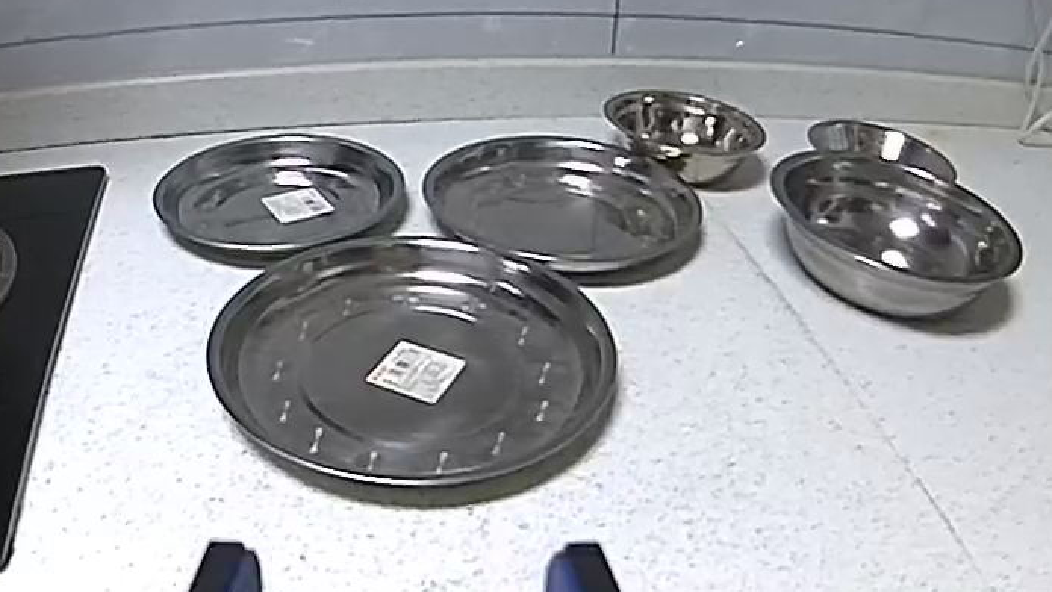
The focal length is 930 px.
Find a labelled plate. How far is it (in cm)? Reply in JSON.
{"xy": [388, 364], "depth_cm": 49.3}
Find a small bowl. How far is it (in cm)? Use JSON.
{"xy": [700, 138], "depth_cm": 71.1}
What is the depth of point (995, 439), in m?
0.44
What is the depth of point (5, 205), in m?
0.64
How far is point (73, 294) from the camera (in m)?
0.55
